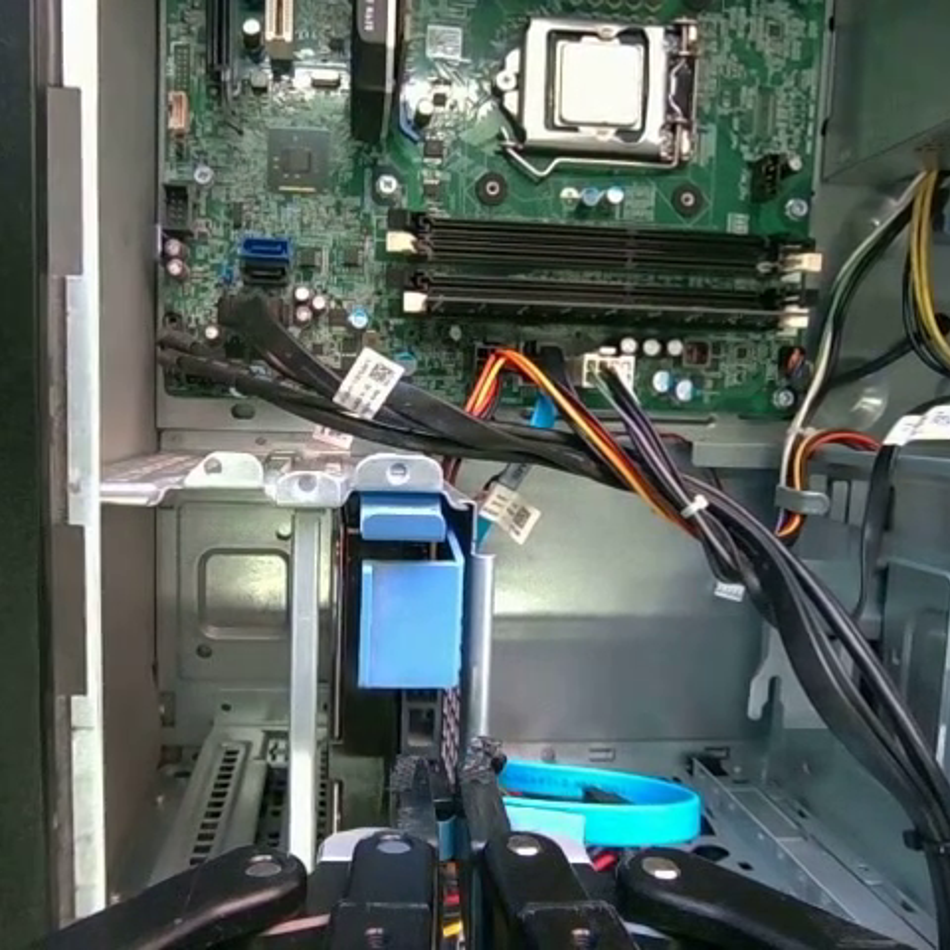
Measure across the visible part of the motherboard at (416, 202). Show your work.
Physical size ≈ 24.1 cm
Endpoints: (162, 199), (809, 209)
Size in the image = √((809 − 162)² + (209 − 199)²) = 647 px
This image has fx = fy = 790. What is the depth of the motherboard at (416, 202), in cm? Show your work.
Distance from the camera = focal length × physical size ÷ size in the image = 790 × 24.1 ÷ 647 = 29.4 cm
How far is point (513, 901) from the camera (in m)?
0.092
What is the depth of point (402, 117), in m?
0.269
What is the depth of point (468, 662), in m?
0.170
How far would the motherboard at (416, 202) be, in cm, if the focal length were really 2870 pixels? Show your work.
Distance from the camera = focal length × physical size ÷ size in the image = 2870 × 24.1 ÷ 647 = 106.9 cm
